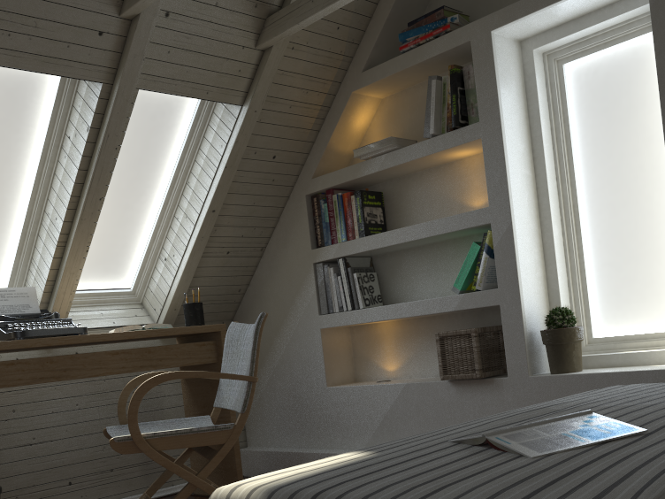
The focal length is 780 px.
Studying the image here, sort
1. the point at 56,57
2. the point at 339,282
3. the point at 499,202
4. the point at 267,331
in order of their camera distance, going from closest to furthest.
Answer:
the point at 56,57
the point at 499,202
the point at 339,282
the point at 267,331

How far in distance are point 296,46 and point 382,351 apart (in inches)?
56.5

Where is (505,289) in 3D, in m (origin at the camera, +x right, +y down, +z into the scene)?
(0.67, 0.16, 3.01)

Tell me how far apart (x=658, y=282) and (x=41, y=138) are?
2496 millimetres

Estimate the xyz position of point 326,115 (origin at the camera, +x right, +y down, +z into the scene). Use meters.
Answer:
(-0.03, -0.62, 3.73)

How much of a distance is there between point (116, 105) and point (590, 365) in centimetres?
205

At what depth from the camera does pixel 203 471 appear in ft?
7.90

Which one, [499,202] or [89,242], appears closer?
[499,202]

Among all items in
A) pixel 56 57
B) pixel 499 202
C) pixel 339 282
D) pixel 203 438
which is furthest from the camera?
pixel 339 282

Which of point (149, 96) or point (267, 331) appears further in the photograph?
point (267, 331)

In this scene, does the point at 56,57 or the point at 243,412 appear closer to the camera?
the point at 243,412

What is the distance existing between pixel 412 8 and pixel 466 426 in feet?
7.88

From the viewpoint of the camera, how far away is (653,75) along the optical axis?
2.99 meters

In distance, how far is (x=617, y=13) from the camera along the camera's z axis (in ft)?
9.62

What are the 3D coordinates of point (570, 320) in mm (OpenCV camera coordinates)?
(890, 265, 2885)

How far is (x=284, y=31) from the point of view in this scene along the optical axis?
3.13 m

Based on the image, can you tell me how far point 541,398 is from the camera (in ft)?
9.47

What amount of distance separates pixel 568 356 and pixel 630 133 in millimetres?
899

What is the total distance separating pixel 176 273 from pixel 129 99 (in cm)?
102

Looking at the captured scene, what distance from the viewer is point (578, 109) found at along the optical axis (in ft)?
10.5

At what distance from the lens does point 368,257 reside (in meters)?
3.77

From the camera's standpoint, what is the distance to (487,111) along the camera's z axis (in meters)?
3.09

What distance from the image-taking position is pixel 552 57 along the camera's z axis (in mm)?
3216
